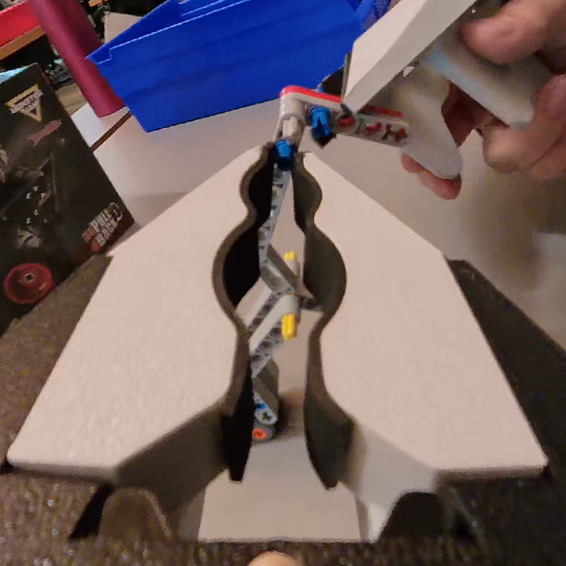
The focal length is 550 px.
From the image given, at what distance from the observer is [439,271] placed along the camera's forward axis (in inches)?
3.73

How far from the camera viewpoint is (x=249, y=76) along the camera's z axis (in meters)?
0.527

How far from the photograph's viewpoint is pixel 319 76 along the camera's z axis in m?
0.509

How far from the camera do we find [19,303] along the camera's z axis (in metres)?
0.367

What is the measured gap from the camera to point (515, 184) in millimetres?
296

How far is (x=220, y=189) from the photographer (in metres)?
0.114

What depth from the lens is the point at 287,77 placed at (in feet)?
1.698

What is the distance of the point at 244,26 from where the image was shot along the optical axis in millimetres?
483

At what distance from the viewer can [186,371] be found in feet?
0.256
